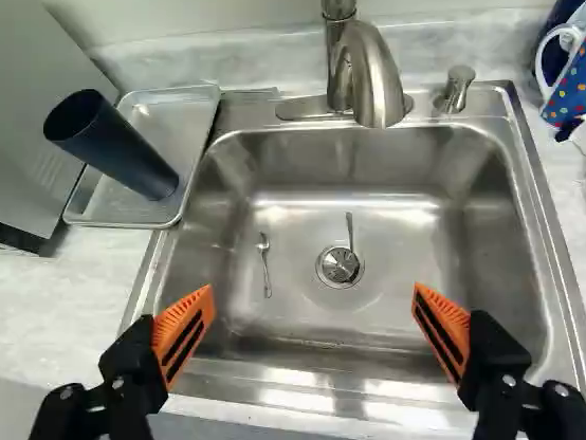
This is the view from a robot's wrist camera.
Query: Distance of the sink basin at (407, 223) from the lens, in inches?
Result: 22.5
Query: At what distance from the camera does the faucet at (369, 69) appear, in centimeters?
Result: 24.2
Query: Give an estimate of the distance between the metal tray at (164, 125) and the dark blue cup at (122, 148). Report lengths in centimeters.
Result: 22.2
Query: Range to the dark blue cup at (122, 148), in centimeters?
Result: 37.3
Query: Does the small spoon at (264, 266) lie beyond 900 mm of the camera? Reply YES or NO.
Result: NO
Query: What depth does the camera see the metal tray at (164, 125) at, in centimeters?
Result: 56.7
